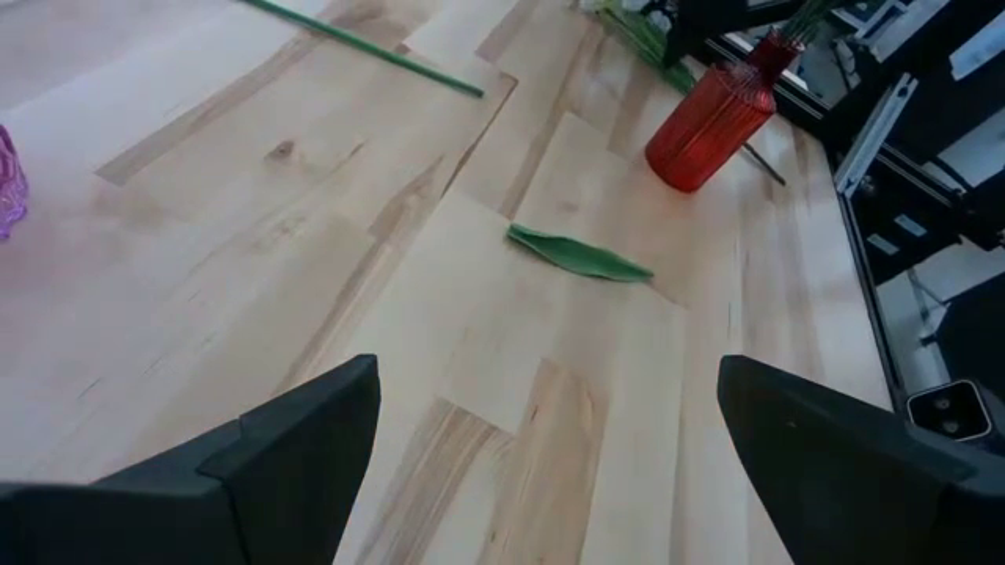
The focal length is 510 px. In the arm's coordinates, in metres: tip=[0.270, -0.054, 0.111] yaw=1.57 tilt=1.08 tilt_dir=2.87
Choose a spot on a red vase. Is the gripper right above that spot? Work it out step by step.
Red vase: pixel (727, 107)
Going straight down, the gripper lands at: (395, 511)
Offset right in the picture ~ 0.182 m
Offset up in the picture ~ 0.275 m
Picture right, in the arm's axes = (cos(yaw), sin(yaw)) = (cos(1.57), sin(1.57)) = (0.001, 1.000)
Picture up, in the arm's axes = (-sin(yaw), cos(yaw)) = (-1.000, 0.001)
Move = offset right * picture right + offset up * picture up = 0.182 * (0.001, 1.000) + 0.275 * (-1.000, 0.001) = (-0.275, 0.182) m
Goal = tip + move = (0.270, -0.054) + (-0.275, 0.182) = (-0.005, 0.128) m
Length of the move = sqrt((-0.275)**2 + 0.182**2) = 0.330 m
Lined up (within 0.02 m)? 0.330 >= 0.02, so no
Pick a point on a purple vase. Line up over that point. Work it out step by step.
Purple vase: pixel (11, 182)
Going straight down, the gripper lands at: (395, 511)
Offset right in the picture ~ -0.165 m
Offset up in the picture ~ 0.096 m
Picture right, in the arm's axes = (cos(yaw), sin(yaw)) = (cos(1.57), sin(1.57)) = (0.001, 1.000)
Picture up, in the arm's axes = (-sin(yaw), cos(yaw)) = (-1.000, 0.001)
Move = offset right * picture right + offset up * picture up = -0.165 * (0.001, 1.000) + 0.096 * (-1.000, 0.001) = (-0.096, -0.165) m
Goal = tip + move = (0.270, -0.054) + (-0.096, -0.165) = (0.174, -0.219) m
Length of the move = sqrt((-0.096)**2 + (-0.165)**2) = 0.191 m
Lined up to begin with (within 0.02 m)? 0.191 >= 0.02, so no
